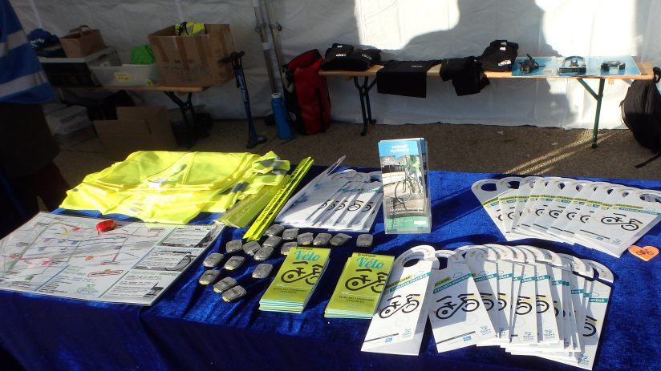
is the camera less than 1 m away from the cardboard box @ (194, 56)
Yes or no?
No
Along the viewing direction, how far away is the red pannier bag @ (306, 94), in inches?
144.9 in
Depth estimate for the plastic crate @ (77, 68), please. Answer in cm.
381.6 cm
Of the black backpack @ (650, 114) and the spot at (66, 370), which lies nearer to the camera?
The spot at (66, 370)
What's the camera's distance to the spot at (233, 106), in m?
4.186 m
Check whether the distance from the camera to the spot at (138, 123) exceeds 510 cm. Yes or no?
No
